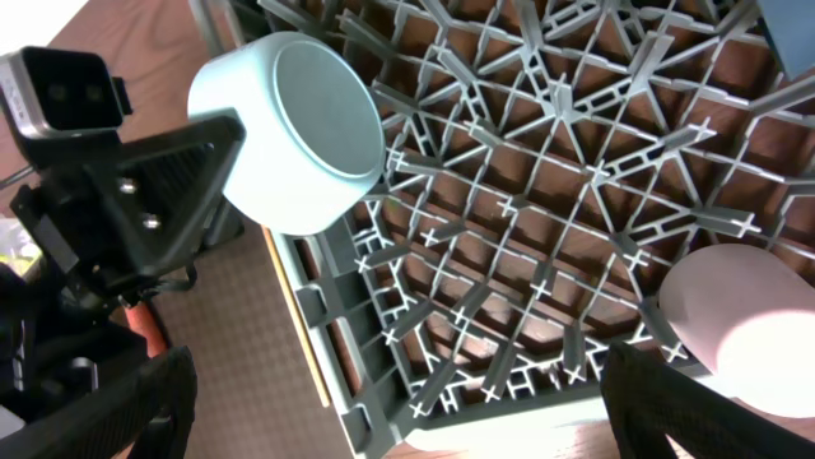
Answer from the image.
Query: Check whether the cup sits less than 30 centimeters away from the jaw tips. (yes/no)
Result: Yes
